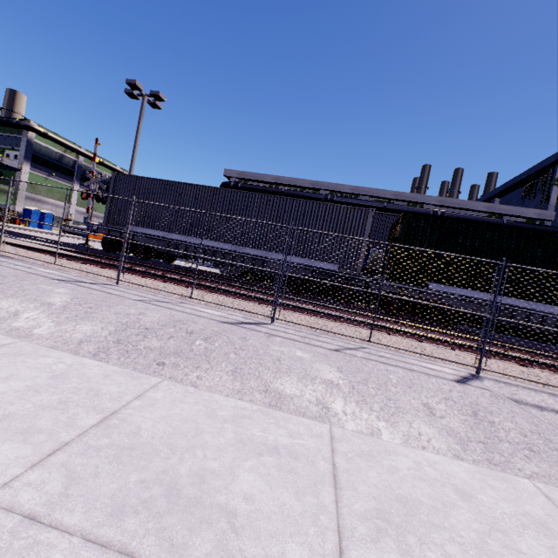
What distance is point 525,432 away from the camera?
366cm

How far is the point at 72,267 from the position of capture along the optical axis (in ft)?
26.0

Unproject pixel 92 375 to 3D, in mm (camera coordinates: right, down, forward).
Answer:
(-1407, 728, 2109)

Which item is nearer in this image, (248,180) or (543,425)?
(543,425)

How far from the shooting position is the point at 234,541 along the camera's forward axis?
108cm

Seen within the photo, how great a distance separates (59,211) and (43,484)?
194ft

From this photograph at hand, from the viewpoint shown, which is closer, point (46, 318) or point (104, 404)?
point (104, 404)

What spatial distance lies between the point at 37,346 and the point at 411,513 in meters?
2.98

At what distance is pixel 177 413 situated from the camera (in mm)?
1840

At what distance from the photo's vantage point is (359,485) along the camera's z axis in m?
1.52

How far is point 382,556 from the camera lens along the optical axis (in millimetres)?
1139

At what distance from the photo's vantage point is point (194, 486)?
50.9 inches

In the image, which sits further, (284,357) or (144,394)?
(284,357)

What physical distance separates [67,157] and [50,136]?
16.7ft

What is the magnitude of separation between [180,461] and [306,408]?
1995 millimetres

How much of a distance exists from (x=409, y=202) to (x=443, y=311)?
1990cm

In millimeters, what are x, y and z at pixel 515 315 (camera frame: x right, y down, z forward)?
(8305, 1270, 9789)

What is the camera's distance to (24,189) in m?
41.0

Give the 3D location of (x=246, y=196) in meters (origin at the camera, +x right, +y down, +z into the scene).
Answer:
(-1.42, -3.58, 12.11)

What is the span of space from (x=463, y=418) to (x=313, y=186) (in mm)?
27086

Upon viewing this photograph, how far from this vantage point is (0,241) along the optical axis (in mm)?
7941

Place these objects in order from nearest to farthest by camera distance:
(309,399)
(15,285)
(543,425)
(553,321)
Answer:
(309,399) < (543,425) < (15,285) < (553,321)

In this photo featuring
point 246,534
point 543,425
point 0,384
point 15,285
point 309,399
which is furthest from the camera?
point 15,285
